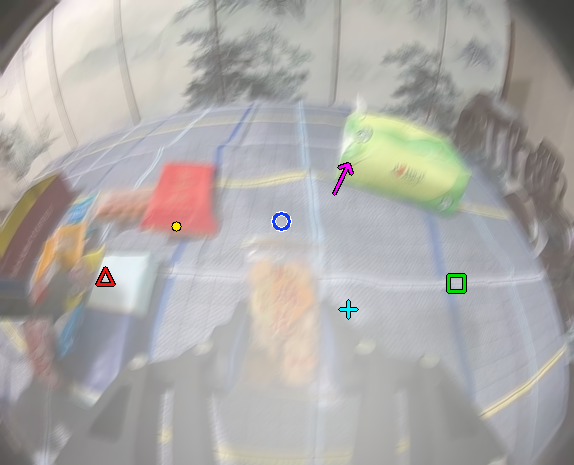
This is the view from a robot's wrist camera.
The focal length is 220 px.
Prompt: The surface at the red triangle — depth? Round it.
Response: 12cm

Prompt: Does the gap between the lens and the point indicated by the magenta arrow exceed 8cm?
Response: yes

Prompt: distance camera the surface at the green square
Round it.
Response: 13cm

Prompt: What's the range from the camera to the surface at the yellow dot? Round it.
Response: 15cm

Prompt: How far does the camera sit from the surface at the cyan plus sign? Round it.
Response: 13cm

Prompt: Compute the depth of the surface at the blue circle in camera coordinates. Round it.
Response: 17cm

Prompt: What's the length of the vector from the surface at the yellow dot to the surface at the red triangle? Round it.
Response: 7cm

